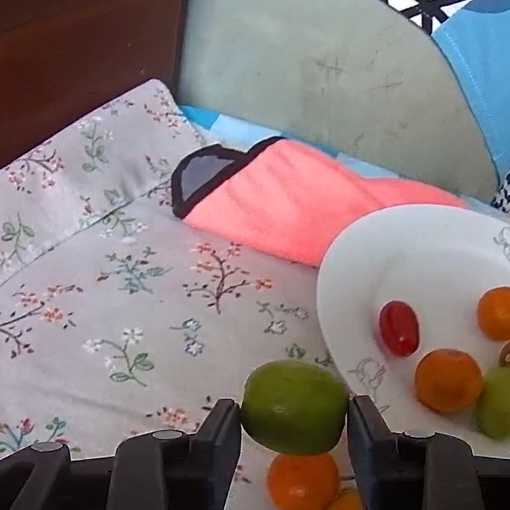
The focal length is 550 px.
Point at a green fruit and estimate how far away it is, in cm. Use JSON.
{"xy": [295, 406], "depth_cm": 14.2}
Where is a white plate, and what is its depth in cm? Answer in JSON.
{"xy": [431, 258], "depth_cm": 34.2}
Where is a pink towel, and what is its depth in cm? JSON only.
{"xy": [283, 198], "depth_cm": 34.4}
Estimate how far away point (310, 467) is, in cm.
20.7
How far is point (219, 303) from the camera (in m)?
0.299
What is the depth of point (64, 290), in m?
0.285
